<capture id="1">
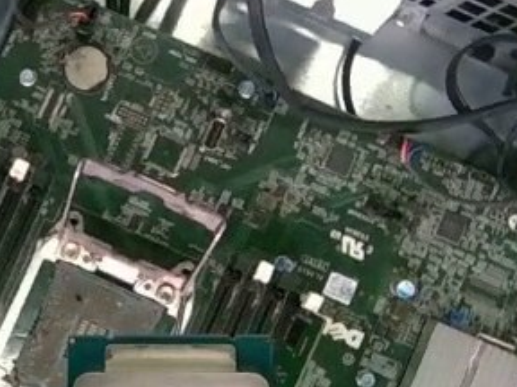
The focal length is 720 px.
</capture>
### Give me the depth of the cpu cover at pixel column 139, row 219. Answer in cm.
31.9 centimetres

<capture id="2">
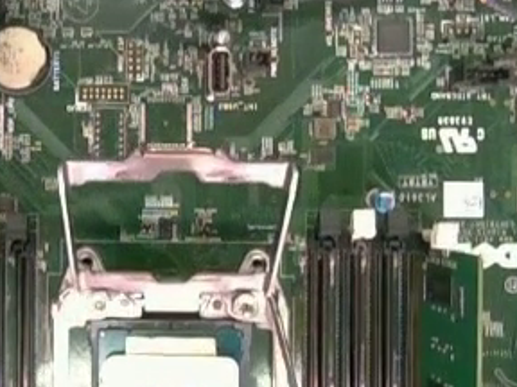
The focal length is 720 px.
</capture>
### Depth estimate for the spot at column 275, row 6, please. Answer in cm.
23.3 centimetres

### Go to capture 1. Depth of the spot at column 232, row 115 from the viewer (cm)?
31.9 centimetres

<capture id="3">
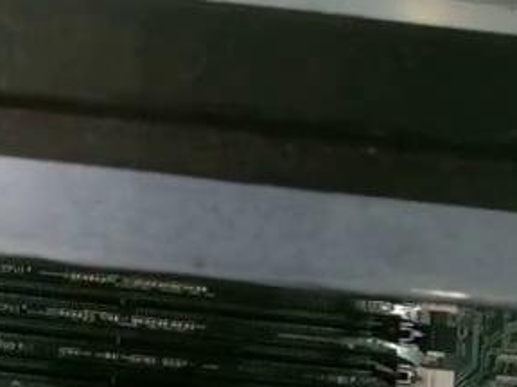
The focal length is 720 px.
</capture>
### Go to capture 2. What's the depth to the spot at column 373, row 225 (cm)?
22.3 centimetres

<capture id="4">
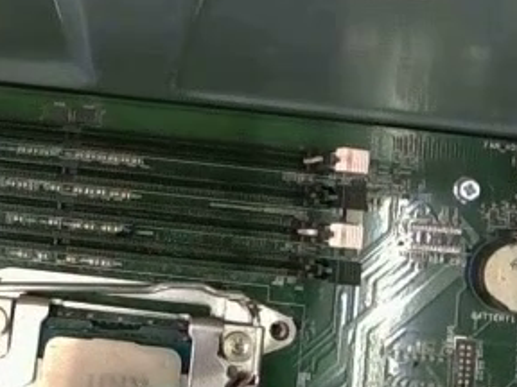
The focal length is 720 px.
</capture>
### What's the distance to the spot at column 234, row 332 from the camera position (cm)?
20.4 centimetres

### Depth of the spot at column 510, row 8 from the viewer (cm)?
11.9 centimetres

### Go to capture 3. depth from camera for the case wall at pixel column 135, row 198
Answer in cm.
4.7 centimetres

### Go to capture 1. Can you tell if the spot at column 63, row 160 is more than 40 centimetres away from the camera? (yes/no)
no

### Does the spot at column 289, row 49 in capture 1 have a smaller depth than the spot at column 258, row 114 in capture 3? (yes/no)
no

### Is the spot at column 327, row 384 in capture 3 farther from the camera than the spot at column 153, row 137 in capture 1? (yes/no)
no

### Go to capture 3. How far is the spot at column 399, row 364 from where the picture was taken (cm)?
19.6 centimetres

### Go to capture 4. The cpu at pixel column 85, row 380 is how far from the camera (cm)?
19.4 centimetres

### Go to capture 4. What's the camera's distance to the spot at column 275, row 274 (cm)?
21.2 centimetres

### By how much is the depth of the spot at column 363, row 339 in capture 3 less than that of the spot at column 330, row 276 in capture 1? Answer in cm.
13.3 centimetres

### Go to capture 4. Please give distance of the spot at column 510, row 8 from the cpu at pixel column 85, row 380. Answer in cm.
14.1 centimetres

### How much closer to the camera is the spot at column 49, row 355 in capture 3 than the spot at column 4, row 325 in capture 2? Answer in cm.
3.5 centimetres

